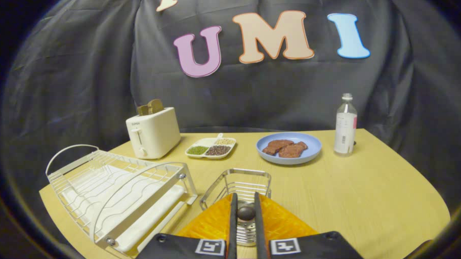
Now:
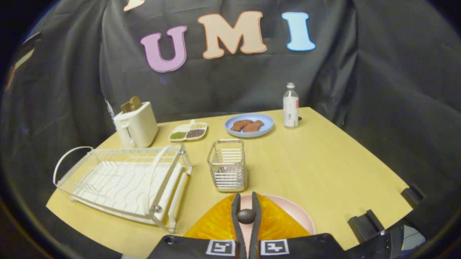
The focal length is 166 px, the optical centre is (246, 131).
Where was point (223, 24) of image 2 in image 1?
[262, 24]
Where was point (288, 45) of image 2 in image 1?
[339, 51]
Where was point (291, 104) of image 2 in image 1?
[347, 123]
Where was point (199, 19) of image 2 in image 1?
[234, 18]
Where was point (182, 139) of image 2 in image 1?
[200, 155]
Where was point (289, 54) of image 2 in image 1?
[340, 62]
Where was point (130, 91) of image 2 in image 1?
[159, 95]
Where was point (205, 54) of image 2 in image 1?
[242, 58]
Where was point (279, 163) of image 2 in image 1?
[319, 208]
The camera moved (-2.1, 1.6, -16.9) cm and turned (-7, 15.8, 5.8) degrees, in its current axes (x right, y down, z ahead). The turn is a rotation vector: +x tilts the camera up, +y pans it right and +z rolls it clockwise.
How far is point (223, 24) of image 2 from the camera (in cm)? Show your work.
In image 1: (262, 24)
Lens distortion: too large to triangulate
Depth ≈ 73.5 cm
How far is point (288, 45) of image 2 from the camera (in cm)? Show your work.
In image 1: (339, 51)
Lens distortion: too large to triangulate
Depth ≈ 81.5 cm
